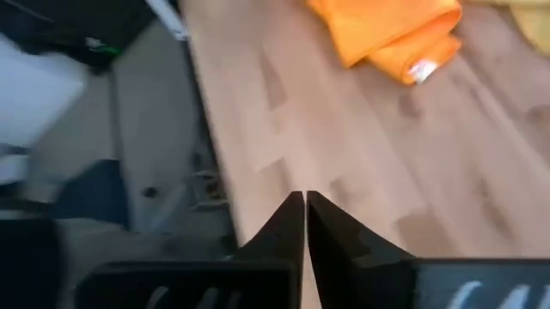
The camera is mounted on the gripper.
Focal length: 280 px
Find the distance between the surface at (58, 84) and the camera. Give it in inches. 96.5 inches
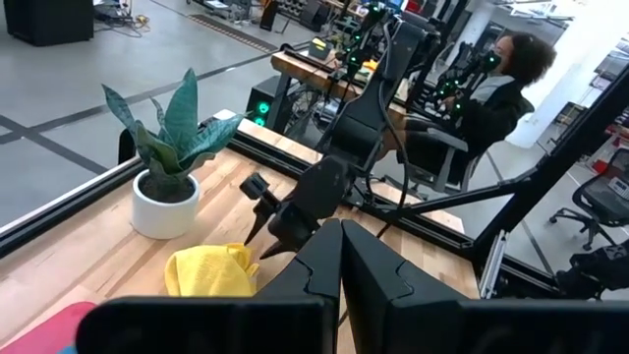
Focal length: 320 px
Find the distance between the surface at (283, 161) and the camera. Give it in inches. 32.3 inches
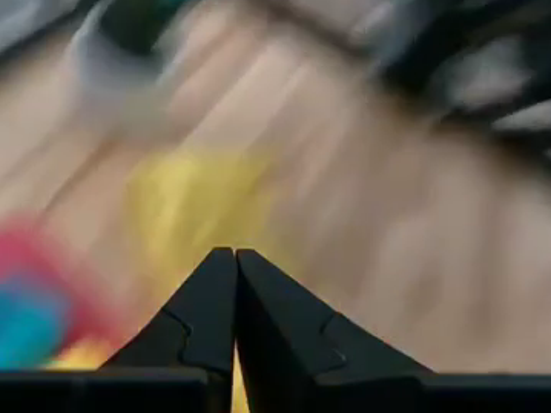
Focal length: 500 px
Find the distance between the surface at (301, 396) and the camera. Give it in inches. 2.5 inches
